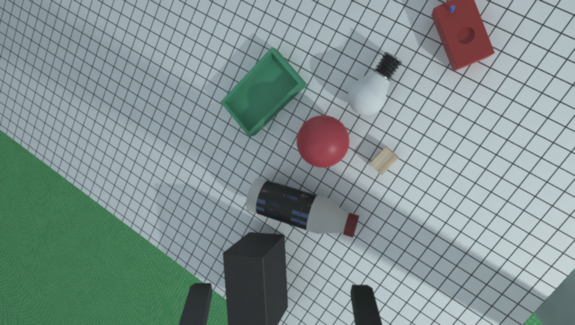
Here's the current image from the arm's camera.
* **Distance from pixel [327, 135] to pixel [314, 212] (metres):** 0.10 m
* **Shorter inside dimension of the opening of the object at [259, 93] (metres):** 0.06 m
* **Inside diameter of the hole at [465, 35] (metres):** 0.02 m
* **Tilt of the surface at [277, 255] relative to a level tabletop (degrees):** 90 degrees
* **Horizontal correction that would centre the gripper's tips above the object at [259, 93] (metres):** 0.17 m
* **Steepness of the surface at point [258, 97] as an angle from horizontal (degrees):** 0 degrees
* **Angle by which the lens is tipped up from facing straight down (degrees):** 20 degrees
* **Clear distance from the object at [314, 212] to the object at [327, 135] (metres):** 0.04 m
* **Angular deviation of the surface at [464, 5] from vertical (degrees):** 90 degrees
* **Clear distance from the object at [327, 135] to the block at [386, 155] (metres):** 0.03 m
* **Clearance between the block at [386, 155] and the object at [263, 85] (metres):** 0.13 m
